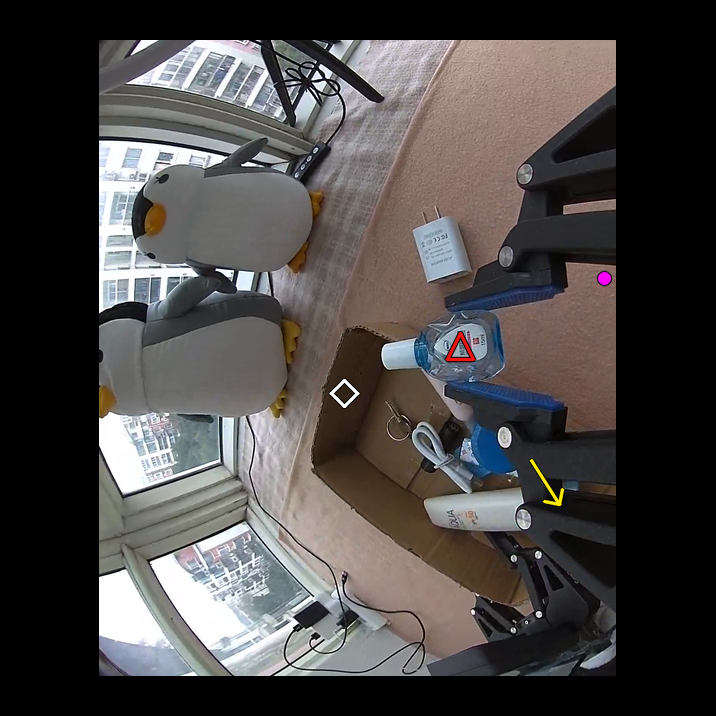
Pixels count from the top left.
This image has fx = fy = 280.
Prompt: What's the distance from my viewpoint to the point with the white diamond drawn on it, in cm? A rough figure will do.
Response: 25

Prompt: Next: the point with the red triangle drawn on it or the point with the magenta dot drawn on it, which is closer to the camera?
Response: point with the red triangle drawn on it

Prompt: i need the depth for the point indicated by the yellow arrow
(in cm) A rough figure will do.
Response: 5

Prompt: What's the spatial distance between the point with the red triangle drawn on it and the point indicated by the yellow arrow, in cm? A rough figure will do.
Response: 7

